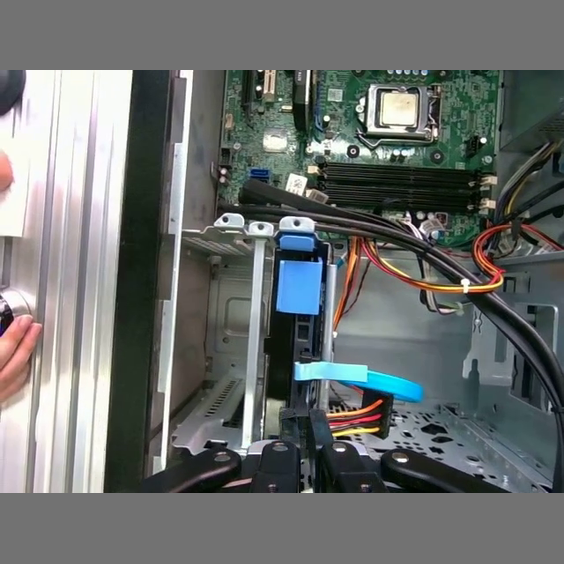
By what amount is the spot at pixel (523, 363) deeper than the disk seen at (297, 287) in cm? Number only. 12.6
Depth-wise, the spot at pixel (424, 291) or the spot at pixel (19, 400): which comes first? spot at pixel (424, 291)
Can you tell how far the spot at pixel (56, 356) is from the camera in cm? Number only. 34.1
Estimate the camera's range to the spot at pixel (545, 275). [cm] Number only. 23.5
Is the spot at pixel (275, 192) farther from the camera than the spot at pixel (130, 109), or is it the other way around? spot at pixel (275, 192)
